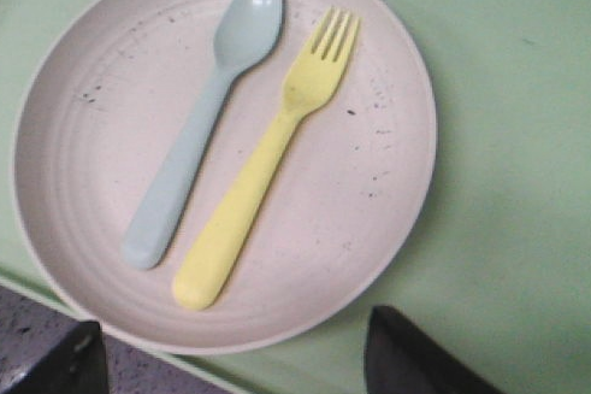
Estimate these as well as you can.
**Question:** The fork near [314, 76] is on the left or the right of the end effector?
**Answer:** right

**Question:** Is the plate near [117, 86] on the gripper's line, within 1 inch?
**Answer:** nope

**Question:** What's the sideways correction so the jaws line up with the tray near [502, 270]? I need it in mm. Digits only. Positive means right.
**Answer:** 114

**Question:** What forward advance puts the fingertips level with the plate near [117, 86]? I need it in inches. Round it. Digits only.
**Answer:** 9

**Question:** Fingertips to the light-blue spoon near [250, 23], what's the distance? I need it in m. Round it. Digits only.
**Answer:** 0.23

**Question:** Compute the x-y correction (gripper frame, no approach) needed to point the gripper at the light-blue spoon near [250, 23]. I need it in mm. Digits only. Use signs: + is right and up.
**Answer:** (6, 46)

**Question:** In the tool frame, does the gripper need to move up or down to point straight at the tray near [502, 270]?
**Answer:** down

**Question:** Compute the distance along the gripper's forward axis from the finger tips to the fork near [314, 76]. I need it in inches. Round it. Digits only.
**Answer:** 8

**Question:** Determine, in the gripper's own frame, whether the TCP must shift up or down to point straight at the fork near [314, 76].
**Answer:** up

